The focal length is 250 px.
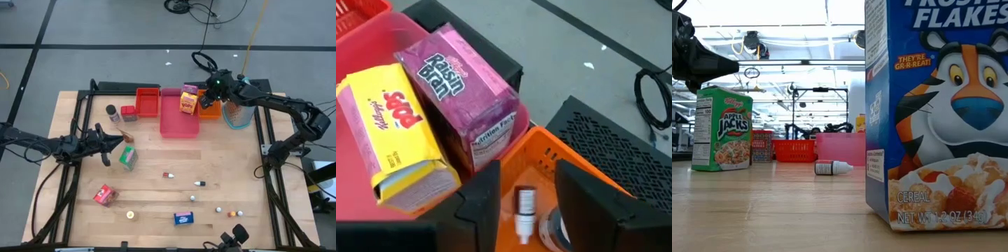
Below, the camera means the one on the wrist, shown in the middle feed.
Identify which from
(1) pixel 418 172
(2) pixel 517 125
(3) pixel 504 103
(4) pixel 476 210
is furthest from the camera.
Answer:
(2) pixel 517 125

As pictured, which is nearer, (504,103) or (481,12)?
(504,103)

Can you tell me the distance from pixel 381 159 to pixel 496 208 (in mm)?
64

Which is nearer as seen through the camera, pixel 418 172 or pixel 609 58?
pixel 418 172

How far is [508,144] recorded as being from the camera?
19.5 cm

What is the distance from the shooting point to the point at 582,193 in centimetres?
7.7

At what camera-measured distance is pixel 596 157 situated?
55.7cm

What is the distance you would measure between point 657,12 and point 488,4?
1100mm

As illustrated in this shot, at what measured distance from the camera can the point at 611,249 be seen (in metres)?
0.061

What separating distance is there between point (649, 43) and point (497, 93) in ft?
5.519

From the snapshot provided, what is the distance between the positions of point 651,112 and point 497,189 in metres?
1.394

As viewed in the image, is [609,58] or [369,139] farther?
[609,58]

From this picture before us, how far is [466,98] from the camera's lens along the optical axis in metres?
0.138

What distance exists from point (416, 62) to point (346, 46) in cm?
14.6

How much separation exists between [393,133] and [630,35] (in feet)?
5.613

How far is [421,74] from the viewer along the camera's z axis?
143mm

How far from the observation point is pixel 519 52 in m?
1.422

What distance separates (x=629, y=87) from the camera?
4.423 ft

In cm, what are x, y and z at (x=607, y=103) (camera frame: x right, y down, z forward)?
(54.1, -12.1, 130.1)

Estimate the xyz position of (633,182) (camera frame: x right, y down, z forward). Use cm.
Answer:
(27.9, 12.2, 53.7)

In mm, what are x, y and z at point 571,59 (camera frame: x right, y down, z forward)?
(387, -380, 1416)

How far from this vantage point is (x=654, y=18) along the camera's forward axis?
62.73 inches

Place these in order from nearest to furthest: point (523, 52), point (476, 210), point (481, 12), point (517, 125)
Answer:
1. point (476, 210)
2. point (517, 125)
3. point (523, 52)
4. point (481, 12)
